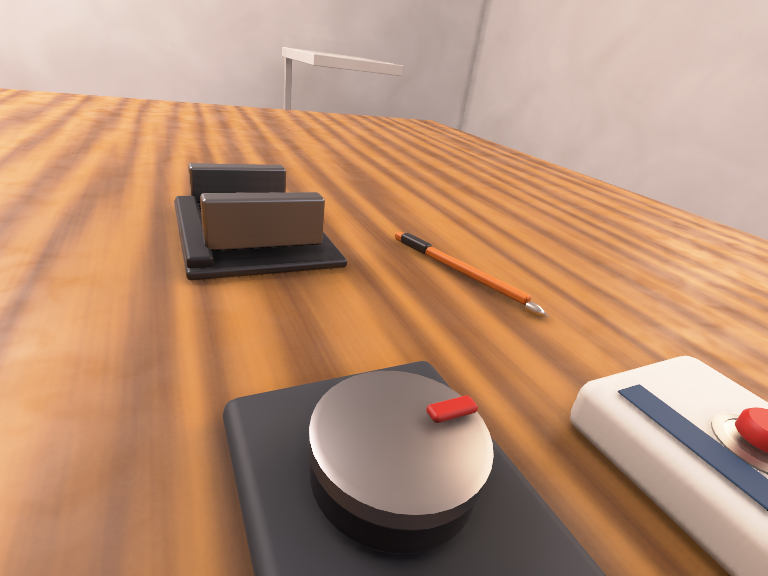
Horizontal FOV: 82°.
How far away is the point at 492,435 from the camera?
0.215 meters

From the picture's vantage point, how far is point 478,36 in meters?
2.545

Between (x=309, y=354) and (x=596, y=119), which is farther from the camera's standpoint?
(x=596, y=119)

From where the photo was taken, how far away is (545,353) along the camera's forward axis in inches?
11.19

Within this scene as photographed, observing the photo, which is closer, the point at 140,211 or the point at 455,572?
the point at 455,572

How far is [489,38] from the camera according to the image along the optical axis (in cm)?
247.5

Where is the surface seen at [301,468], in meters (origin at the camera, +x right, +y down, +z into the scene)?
(-0.032, 0.069, 0.168)

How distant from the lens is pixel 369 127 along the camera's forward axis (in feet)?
3.344

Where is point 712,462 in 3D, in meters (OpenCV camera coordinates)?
(0.130, 0.069, 0.173)

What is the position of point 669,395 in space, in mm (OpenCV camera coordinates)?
(138, 52, 212)

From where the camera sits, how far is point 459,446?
0.504ft

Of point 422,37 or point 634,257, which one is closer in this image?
point 634,257

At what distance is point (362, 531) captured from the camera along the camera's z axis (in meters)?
0.138

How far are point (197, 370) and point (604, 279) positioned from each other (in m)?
0.351

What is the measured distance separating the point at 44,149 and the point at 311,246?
41.8cm

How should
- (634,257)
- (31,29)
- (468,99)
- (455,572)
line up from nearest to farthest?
(455,572) < (634,257) < (31,29) < (468,99)

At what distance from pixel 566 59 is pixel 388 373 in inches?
90.88

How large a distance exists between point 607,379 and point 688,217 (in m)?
0.572

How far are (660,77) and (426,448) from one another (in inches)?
79.71

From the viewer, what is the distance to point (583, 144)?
1.998 meters

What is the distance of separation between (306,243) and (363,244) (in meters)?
0.067

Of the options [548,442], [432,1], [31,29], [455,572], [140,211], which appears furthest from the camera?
[432,1]

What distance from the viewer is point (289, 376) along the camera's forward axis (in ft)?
0.767
